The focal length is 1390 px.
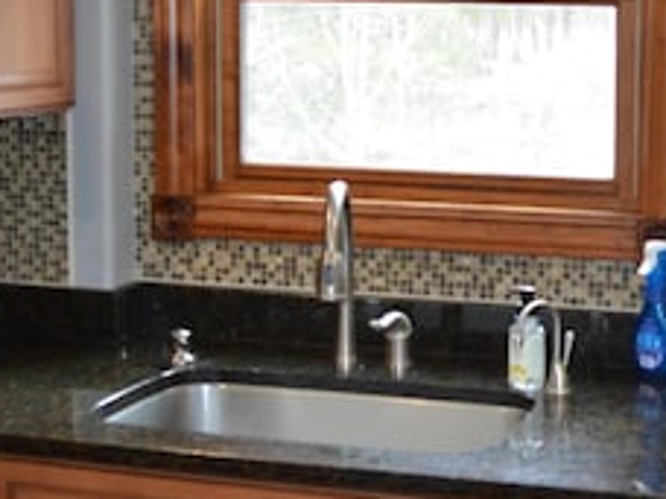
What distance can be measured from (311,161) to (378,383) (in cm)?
54

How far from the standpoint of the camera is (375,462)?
216 cm

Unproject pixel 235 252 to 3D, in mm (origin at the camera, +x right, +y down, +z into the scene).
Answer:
(-195, 4, 2943)

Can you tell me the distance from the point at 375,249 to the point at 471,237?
21cm

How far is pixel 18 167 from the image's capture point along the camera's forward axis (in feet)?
9.87

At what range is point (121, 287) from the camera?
9.78ft

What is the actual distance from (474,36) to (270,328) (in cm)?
73

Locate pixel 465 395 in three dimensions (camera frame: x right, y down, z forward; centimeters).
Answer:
(24, 27, 256)

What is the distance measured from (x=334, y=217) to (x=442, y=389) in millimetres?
374

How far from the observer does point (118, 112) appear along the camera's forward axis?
9.62ft

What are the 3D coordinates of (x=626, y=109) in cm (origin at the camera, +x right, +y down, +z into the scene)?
(56, -27, 262)

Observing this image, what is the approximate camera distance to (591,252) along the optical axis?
8.63ft

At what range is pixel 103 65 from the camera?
2.89 m

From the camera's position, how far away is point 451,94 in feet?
9.18

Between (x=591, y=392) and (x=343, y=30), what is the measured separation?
0.91m

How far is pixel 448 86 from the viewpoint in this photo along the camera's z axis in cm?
280

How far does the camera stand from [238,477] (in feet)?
7.30

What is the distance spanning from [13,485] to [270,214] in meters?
0.77
